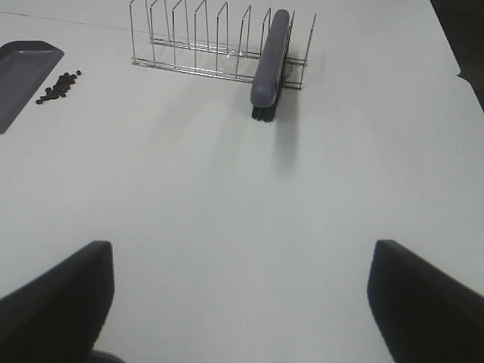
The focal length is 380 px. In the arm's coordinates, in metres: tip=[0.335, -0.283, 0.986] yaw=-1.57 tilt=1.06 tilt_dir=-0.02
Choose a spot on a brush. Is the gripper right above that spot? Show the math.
Brush: at (271, 60)
Where the gripper would land: below the image
Gap right in the image ≈ 0.052 m
Gap up in the image ≈ 0.371 m
Image right, in the arm's axes = (cos(yaw), sin(yaw)) = (cos(-1.57), sin(-1.57)) = (0.001, -1.000)
Image up, in the arm's axes = (-sin(yaw), cos(yaw)) = (1.000, 0.001)
Move = gap right · image right + gap up · image up = 0.052 · (0.001, -1.000) + 0.371 · (1.000, 0.001) = (0.371, -0.052) m
Goal = tip + move = (0.335, -0.283) + (0.371, -0.052) = (0.706, -0.335) m
Distance to move = √(0.371² + (-0.052)²) = 0.375 m
Lined up (within 0.02 m)? 0.375 ≥ 0.02, so no
